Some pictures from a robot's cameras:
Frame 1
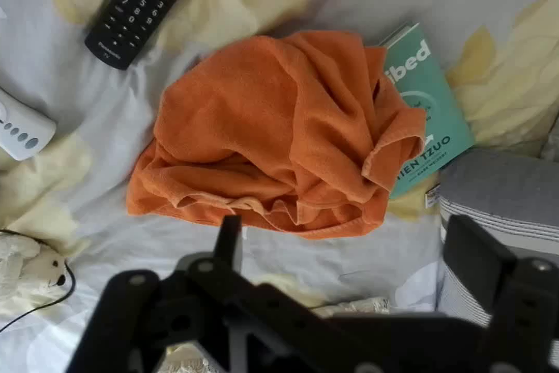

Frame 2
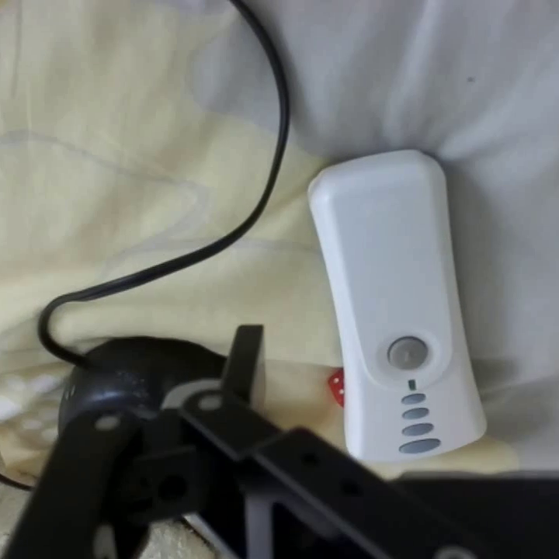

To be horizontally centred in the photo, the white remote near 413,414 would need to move left.
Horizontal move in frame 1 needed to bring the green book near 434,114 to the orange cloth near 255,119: left.
